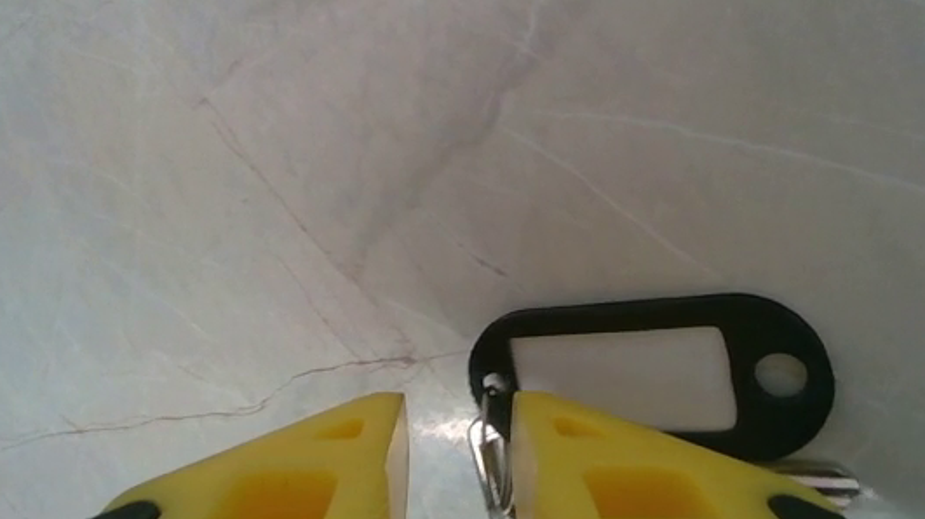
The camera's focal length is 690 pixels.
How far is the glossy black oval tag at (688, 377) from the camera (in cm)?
9.7
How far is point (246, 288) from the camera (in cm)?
12.6
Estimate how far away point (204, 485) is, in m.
0.067
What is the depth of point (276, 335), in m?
0.125
